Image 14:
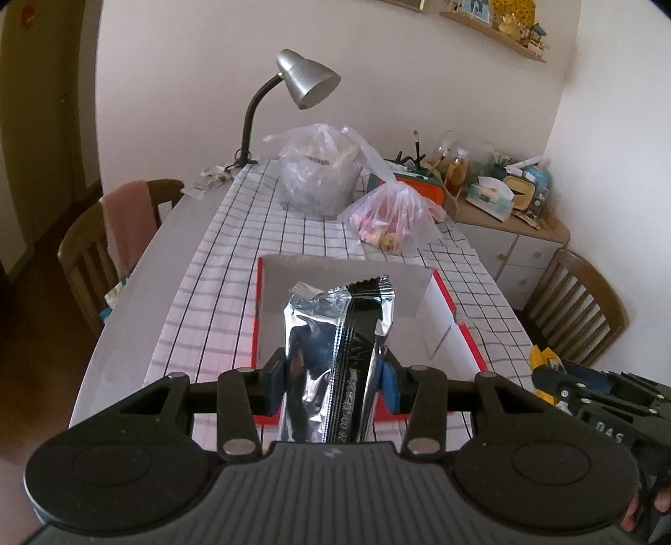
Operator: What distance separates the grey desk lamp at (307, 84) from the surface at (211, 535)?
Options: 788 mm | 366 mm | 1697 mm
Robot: 788 mm
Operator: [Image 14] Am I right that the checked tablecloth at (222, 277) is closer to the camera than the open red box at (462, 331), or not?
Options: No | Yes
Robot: No
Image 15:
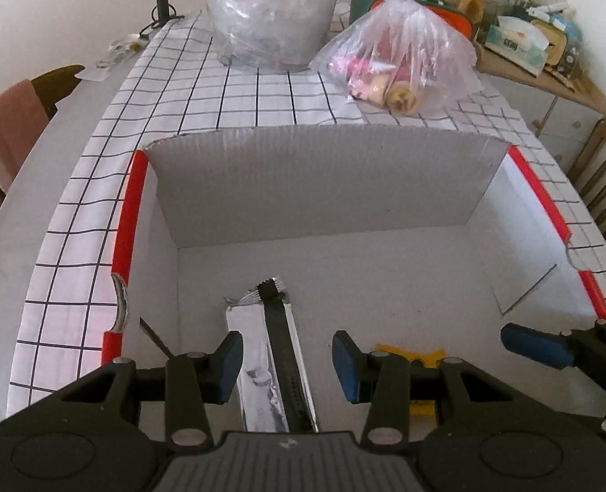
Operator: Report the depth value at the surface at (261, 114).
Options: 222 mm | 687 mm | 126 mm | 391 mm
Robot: 391 mm
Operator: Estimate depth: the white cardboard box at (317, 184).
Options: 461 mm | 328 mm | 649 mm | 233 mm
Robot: 233 mm
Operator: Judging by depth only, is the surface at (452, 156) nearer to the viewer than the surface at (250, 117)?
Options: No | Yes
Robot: Yes
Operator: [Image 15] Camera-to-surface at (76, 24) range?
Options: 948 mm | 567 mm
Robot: 567 mm
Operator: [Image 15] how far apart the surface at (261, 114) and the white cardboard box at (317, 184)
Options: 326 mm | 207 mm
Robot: 207 mm
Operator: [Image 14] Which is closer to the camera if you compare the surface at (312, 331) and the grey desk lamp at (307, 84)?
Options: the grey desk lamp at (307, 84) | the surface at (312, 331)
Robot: the surface at (312, 331)
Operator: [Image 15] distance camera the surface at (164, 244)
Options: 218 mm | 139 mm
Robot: 218 mm
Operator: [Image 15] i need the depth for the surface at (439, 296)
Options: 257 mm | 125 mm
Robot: 257 mm
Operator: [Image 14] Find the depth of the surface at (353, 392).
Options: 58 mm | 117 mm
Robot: 117 mm
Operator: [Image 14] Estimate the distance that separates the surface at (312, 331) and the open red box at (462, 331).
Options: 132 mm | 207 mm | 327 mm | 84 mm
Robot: 327 mm
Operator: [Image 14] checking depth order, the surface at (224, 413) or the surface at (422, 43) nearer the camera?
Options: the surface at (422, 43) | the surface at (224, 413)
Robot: the surface at (224, 413)
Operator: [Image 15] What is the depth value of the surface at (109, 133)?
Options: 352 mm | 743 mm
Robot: 352 mm
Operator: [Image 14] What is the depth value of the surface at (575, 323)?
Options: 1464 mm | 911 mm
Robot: 911 mm
